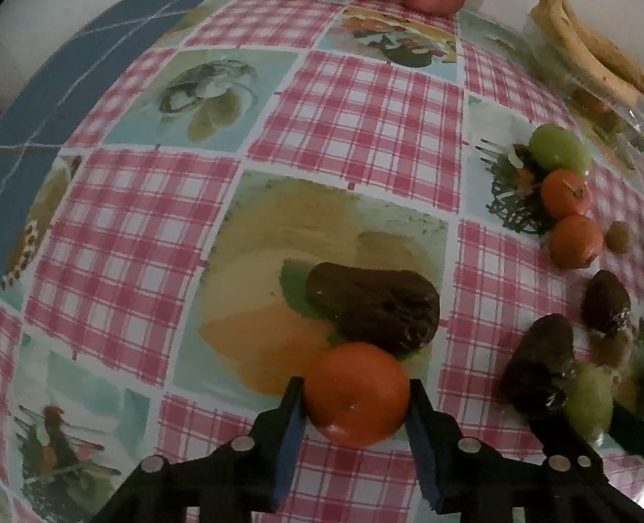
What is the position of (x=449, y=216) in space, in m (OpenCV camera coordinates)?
(0.069, -0.026, 0.158)

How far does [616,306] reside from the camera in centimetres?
11.9

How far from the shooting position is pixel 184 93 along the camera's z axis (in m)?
0.186

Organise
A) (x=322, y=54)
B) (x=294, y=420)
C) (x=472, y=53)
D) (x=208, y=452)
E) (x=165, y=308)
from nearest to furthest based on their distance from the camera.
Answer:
(x=294, y=420) → (x=208, y=452) → (x=165, y=308) → (x=322, y=54) → (x=472, y=53)

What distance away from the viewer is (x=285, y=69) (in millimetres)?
195

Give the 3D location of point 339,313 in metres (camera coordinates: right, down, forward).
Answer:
(0.007, 0.021, 0.121)

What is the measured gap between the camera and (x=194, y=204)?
15.3 cm

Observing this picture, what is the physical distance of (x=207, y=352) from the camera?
0.416 ft

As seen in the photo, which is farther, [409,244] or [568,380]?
[409,244]

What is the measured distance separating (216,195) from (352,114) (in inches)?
3.84

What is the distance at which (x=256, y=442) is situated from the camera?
0.235 feet

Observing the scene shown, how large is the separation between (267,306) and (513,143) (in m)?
0.203

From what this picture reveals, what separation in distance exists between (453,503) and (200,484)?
63 millimetres

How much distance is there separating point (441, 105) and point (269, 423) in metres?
0.219

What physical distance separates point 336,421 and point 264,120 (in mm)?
169

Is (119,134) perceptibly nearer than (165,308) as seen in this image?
No

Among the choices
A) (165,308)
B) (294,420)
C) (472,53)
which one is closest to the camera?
(294,420)

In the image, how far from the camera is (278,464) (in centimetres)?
6.5

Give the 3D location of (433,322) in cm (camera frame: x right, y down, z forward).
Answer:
(4.3, 2.3, 11.2)

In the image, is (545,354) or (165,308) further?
(165,308)

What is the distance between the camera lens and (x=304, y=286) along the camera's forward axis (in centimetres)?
14.0

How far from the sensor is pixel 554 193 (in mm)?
148

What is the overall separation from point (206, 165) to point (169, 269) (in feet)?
0.205
